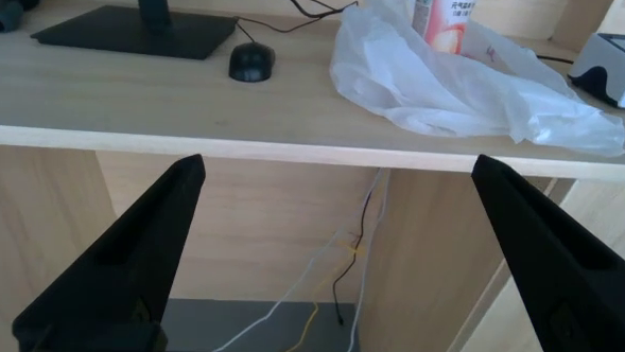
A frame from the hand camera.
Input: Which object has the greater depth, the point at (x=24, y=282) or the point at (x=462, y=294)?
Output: the point at (x=24, y=282)
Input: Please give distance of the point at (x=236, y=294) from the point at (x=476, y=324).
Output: ~869 mm
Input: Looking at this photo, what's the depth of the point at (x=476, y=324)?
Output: ~470 mm
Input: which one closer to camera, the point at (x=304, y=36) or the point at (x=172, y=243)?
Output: the point at (x=172, y=243)
